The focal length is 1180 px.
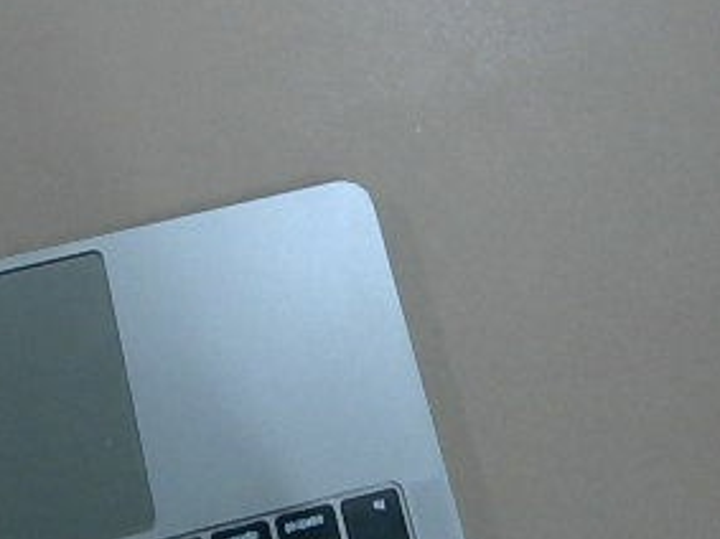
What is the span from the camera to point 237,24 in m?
0.384

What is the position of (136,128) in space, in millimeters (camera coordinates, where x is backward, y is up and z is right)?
(-374, 45, -72)

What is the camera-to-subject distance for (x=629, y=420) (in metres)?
0.360

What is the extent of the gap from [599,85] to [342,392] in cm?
13.2

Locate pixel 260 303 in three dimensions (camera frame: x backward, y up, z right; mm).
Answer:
(-354, -10, -30)

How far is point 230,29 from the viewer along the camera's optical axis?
0.383m

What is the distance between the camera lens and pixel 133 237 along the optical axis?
35.7 cm

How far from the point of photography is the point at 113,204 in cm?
36.8

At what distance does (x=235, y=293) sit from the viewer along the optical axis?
1.163ft

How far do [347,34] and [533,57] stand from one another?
61mm

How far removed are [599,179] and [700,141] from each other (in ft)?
0.118

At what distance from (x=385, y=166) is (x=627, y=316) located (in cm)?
8.8

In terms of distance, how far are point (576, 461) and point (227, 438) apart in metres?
0.104

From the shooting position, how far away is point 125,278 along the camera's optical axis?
35.4cm

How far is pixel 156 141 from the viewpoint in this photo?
374 millimetres

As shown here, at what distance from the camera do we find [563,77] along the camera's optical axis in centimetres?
38.4

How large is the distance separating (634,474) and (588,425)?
0.019m

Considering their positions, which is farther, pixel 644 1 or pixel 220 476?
pixel 644 1

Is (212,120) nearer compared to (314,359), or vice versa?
(314,359)

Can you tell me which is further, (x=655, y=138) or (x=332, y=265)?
(x=655, y=138)

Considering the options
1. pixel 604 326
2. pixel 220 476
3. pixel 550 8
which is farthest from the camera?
pixel 550 8

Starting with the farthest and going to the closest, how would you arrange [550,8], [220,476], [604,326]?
[550,8] > [604,326] > [220,476]

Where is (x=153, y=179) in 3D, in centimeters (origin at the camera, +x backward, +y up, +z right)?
(-37.1, 2.9, -6.6)
